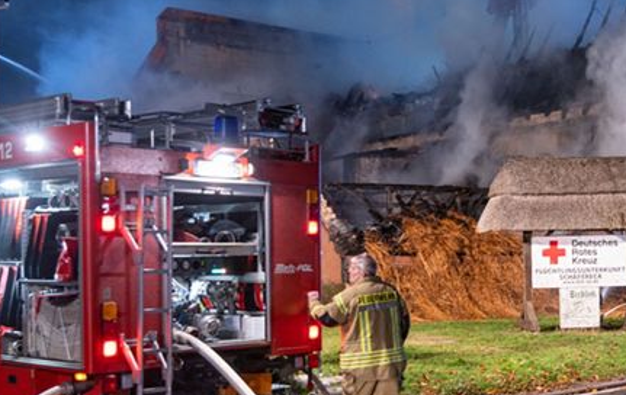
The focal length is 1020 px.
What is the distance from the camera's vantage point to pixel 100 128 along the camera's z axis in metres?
7.25

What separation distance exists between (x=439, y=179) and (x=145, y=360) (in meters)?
23.2

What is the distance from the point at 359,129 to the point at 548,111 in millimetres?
6442

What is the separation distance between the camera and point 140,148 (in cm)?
744

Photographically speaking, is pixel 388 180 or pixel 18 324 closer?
pixel 18 324

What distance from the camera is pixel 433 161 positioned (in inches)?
1209

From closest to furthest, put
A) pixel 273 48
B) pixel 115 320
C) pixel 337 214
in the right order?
pixel 115 320
pixel 337 214
pixel 273 48

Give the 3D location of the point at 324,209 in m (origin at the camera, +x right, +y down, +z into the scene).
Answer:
(0.27, 0.28, 23.17)

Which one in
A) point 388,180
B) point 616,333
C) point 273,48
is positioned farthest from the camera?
point 273,48

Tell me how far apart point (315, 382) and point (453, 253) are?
48.7 feet

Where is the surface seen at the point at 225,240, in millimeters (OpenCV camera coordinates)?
(-718, 353, 8394)

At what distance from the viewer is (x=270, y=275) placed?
8.38 m

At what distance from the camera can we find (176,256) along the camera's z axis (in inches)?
316

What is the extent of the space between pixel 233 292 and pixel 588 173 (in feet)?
34.5

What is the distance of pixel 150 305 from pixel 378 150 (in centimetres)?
2483

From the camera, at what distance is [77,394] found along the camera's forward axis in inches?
281

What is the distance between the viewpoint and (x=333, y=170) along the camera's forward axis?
33.5 meters

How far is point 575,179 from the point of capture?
57.3 ft

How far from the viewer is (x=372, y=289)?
733 centimetres

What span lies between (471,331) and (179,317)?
10450 mm

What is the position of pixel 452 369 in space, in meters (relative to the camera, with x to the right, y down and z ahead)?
(1.70, 2.10, 12.43)

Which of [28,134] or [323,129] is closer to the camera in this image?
[28,134]

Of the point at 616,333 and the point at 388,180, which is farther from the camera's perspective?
the point at 388,180
